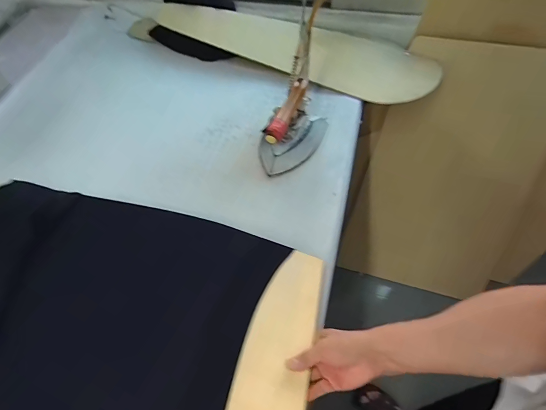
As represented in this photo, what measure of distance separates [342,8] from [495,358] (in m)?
0.978

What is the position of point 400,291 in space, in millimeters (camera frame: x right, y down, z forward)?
(610, 417, 1560)

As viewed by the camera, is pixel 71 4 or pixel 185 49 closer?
pixel 185 49

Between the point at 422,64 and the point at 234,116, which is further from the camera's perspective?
the point at 422,64

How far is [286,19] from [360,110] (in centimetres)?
41.1

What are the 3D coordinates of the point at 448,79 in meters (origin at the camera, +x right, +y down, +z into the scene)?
(0.596, -0.427, 1.105)

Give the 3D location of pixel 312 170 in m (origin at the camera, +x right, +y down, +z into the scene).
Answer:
(0.084, -0.073, 0.693)

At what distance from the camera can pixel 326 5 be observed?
98.5 centimetres

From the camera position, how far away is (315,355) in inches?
17.84

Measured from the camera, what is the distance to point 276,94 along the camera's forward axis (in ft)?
2.688

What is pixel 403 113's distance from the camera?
1.384m

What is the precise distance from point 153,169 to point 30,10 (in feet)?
2.832

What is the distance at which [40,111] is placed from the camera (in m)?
0.775

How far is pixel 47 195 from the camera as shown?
0.688 meters

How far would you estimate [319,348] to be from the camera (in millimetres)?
455

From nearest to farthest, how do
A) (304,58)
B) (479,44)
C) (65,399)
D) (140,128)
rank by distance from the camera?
(65,399) < (304,58) < (140,128) < (479,44)

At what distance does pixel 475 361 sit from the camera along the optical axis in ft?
1.228

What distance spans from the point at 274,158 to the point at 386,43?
0.499m

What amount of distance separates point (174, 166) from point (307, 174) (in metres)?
0.307

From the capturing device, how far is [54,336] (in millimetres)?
436

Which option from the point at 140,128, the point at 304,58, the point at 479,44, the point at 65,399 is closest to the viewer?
the point at 65,399

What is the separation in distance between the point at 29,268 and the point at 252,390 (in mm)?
440

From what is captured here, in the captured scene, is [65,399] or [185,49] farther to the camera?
[185,49]
